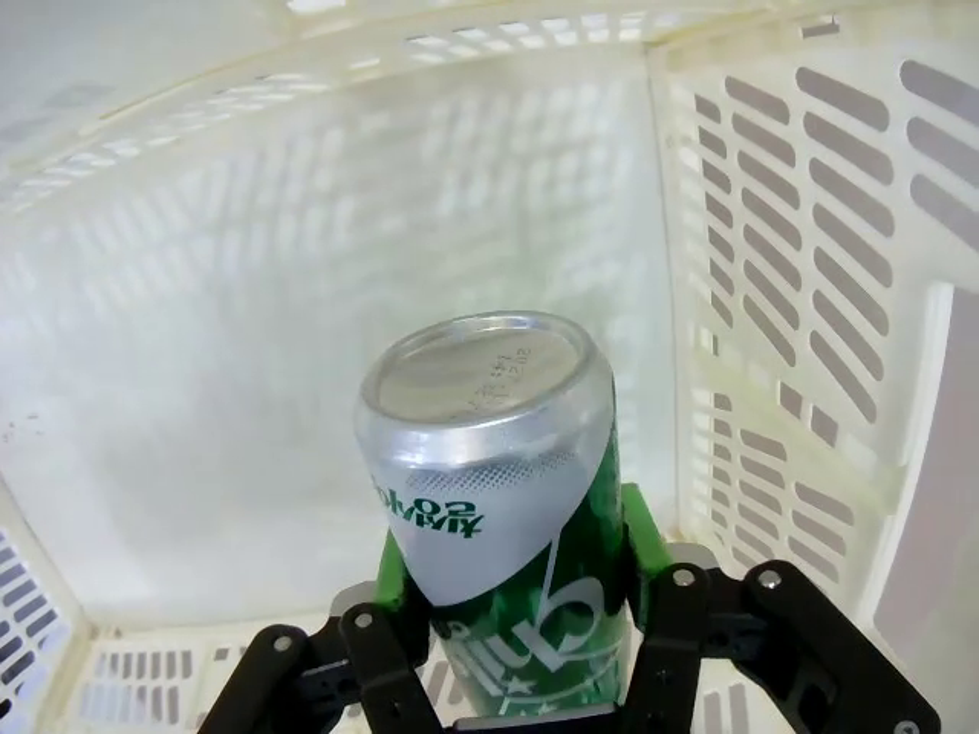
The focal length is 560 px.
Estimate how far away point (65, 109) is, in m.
0.159
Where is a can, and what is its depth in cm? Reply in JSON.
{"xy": [487, 409], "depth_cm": 9.5}
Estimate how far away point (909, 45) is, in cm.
6.9
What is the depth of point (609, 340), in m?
0.225
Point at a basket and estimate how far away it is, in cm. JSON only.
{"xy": [728, 184], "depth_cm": 16.1}
